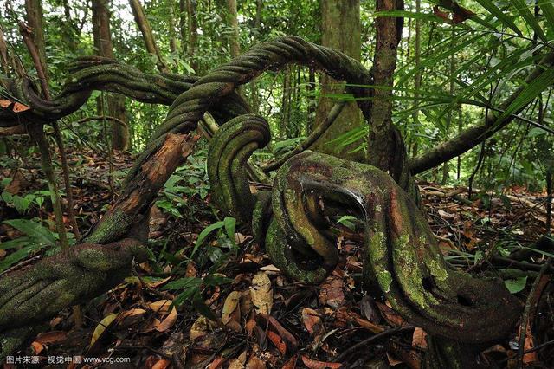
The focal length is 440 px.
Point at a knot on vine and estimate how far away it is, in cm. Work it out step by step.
Position in the image: (384, 234)
Edge pixels: (210, 145), (509, 327)
Apparent size = √((509 - 210)² + (327 - 145)²) = 350 px
Real size ≈ 115.0 cm
Distance = focal length × real size / apparent size = 440 × 115.0 / 350 = 144.6 cm
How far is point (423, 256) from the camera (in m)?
1.390
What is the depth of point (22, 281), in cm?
139.3
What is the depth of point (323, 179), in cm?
148.0
